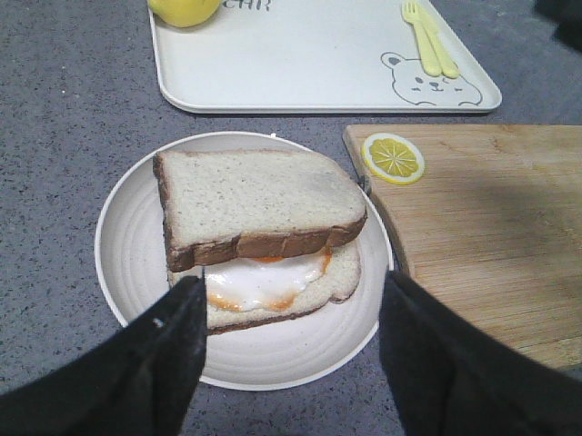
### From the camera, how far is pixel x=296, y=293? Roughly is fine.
288 mm.

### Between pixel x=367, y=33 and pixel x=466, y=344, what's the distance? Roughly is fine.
526 mm.

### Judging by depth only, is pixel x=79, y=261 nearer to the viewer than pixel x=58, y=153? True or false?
True.

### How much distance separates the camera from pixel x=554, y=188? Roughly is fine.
422 mm.

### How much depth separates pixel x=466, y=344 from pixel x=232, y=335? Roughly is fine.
202 mm.

